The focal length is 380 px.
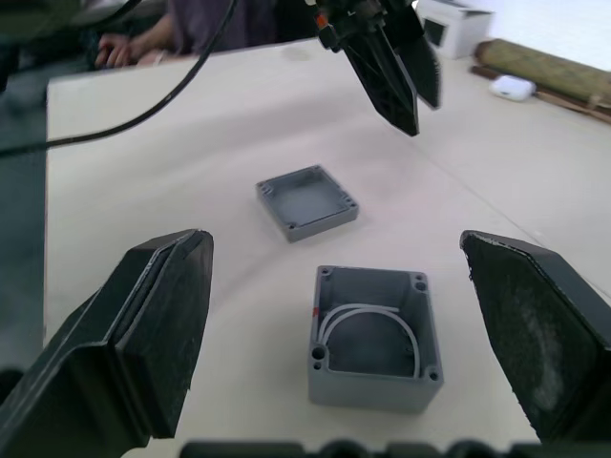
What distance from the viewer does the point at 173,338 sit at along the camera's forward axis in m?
0.070

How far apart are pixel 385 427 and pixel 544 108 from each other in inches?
18.21

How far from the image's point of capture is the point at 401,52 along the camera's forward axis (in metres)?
0.243

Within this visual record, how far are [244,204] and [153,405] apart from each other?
283 millimetres

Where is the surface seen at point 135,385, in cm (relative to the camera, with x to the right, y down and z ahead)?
(-2.8, 2.6, 6.1)

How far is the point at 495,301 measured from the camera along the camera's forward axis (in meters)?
0.086

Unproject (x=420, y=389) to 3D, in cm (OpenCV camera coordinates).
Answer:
(5.7, 8.0, 18.3)

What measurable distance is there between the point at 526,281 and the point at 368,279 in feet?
0.538

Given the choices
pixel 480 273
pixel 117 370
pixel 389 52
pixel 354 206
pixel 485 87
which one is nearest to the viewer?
pixel 117 370

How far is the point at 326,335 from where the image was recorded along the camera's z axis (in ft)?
0.715

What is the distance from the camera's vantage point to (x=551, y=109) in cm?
47.1

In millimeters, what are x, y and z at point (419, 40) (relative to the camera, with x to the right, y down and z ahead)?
(75, -121, 241)

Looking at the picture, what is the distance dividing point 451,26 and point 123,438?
726 mm

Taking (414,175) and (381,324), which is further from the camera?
(414,175)

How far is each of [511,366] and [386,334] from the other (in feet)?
0.509

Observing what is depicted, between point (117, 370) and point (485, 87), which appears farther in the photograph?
point (485, 87)

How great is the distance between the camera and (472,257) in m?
0.097

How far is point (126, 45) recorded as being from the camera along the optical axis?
2.990 feet

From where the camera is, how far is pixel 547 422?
6.7 cm

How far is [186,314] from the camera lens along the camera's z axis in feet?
0.252

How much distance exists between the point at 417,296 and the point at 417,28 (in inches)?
6.71

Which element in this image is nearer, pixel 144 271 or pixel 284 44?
pixel 144 271

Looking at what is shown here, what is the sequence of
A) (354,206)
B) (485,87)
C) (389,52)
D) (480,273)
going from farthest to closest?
(485,87), (354,206), (389,52), (480,273)
